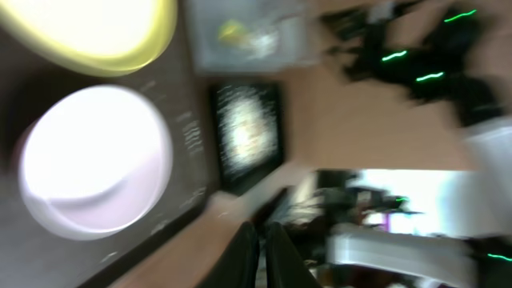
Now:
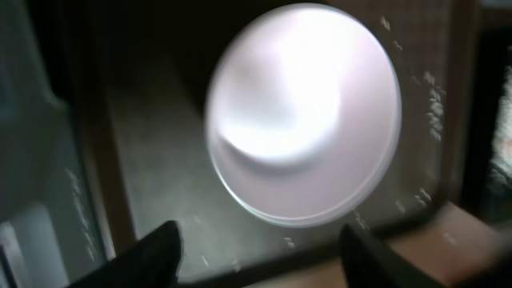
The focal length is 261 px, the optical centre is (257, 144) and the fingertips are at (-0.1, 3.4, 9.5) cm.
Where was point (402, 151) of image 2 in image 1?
[179, 165]
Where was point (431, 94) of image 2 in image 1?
[189, 124]
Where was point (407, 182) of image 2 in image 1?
[186, 187]
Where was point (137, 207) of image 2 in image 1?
out of view
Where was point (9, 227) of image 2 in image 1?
out of view
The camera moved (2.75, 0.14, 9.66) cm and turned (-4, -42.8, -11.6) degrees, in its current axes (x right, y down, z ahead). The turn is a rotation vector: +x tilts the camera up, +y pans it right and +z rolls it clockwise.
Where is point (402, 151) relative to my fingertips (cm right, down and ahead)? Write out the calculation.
Match in image 1: (179, 165)
Lens distortion: small, but the shift is too small to rely on once the turn is undone
Estimated depth ≈ 23.2 cm
Right of the camera = (x - centre x) × depth / focal length = (402 - 257) × 23.2 / 261 = 12.9 cm
Down from the camera = (y - centre y) × depth / focal length = (151 - 144) × 23.2 / 261 = 0.6 cm
Offset = (right, down, depth) - fingertips = (12.9, 0.6, 23.2) - (-0.1, 3.4, 9.5) = (13.0, -2.8, 13.7) cm
Between the fingers? no
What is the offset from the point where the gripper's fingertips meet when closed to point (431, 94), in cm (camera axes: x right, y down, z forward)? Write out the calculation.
Match in image 1: (189, 124)
Lens distortion: small, but the shift is too small to rely on once the turn is undone
Estimated depth ≈ 22.8 cm
Right of the camera ≈ 15.4 cm
Down from the camera ≈ -4.4 cm
Offset = (right, down, depth) - fingertips = (15.4, -4.4, 22.8) - (-0.1, 3.4, 9.5) = (15.5, -7.8, 13.3) cm
Between the fingers? no
